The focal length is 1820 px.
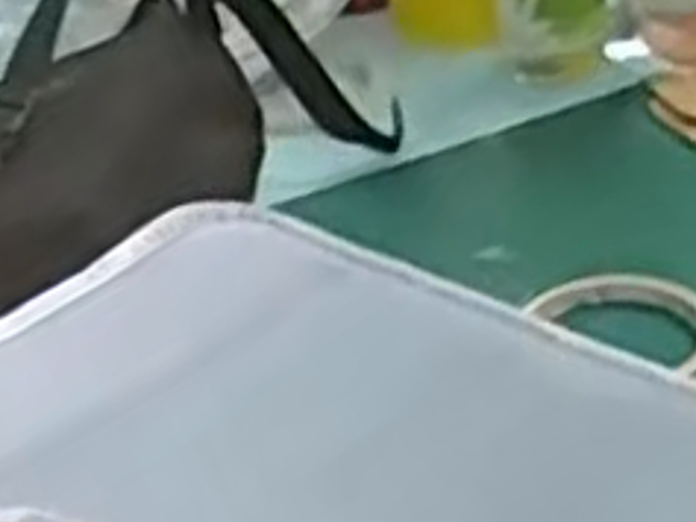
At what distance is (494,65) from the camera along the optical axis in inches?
40.71

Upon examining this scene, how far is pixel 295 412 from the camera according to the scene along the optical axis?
0.53 meters

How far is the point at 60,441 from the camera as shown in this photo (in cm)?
53.9

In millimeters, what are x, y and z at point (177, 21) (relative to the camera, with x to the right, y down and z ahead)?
(-84, -118, 895)

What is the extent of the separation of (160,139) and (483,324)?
12.68 inches

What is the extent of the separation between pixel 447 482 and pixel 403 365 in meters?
0.05

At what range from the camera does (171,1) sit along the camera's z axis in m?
0.90

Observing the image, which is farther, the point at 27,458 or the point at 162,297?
the point at 162,297

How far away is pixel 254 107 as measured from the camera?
90.0 centimetres

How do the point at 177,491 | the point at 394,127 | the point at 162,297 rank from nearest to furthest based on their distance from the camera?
the point at 177,491, the point at 162,297, the point at 394,127

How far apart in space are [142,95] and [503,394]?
0.38 meters

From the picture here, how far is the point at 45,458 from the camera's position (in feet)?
1.75

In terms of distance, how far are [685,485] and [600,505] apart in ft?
0.09

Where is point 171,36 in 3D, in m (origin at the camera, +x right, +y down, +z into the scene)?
(-0.087, -0.110, 0.889)

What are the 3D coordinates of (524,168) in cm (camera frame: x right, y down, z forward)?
(8.9, -4.7, 92.2)

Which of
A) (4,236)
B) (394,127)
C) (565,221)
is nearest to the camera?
(4,236)

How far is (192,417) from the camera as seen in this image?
1.748 ft

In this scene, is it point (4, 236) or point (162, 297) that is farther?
point (4, 236)

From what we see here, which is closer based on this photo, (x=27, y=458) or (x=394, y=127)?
(x=27, y=458)

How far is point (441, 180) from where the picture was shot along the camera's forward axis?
3.005 ft

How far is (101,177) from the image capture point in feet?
2.69

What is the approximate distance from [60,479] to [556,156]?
46.4 cm

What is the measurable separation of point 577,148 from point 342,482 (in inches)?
18.29
